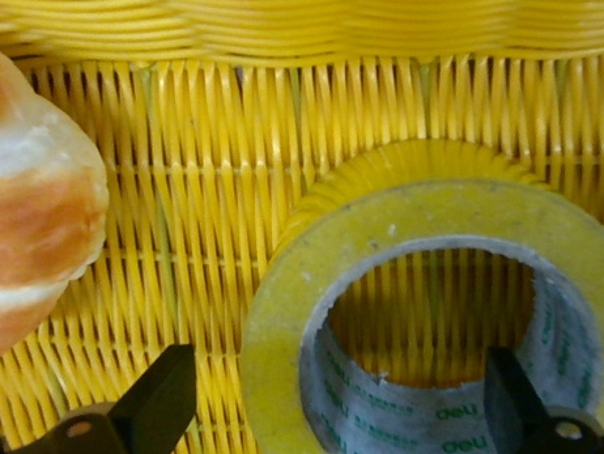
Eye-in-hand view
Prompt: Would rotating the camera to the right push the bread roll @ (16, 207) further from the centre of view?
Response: yes

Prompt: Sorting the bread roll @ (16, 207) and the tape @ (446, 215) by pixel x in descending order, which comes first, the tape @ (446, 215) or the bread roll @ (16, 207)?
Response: the tape

